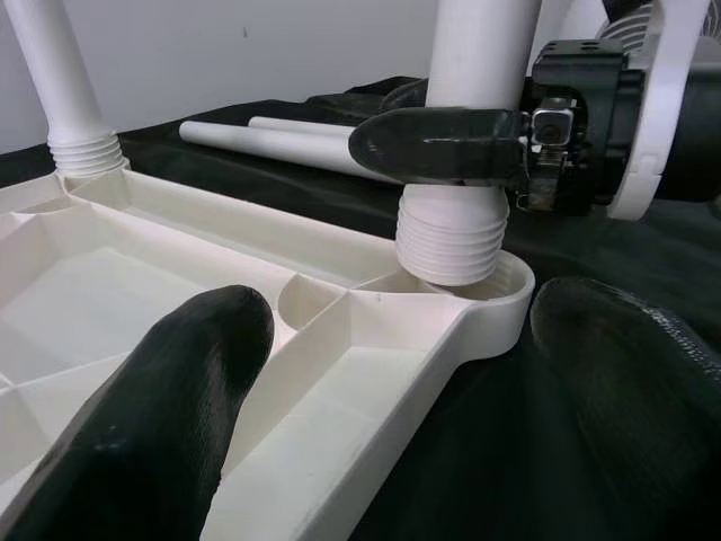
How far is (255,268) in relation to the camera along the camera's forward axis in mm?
238

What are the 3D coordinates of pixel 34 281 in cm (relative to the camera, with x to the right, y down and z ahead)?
(-20.5, 0.8, 28.2)

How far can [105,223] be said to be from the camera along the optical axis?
0.306 metres

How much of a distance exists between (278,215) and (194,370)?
21.2 centimetres

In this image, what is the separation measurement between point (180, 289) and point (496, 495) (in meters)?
0.198

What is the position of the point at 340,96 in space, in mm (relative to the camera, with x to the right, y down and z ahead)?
(-40, -286, 761)

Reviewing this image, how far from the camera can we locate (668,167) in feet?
0.476

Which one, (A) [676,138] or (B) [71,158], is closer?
(A) [676,138]

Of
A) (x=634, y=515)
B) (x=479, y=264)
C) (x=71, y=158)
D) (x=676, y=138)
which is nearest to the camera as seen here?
(x=634, y=515)

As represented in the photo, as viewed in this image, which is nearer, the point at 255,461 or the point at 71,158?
the point at 255,461

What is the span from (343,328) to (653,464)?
154mm

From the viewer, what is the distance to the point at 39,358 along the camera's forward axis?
22.3 cm

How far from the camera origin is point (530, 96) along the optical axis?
0.166m

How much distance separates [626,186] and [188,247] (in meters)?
0.220

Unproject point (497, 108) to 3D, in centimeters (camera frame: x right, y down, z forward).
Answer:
(4.5, -5.4, 15.4)

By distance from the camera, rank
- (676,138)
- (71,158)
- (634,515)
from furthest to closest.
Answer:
(71,158), (676,138), (634,515)

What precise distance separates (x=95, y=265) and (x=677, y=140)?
0.315m

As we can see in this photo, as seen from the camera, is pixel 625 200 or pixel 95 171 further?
pixel 95 171

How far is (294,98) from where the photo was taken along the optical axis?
0.726m

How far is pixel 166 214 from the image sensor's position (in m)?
0.335

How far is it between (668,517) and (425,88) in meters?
0.171

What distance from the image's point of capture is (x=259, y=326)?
0.303 ft

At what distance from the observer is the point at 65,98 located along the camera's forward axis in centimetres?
30.9
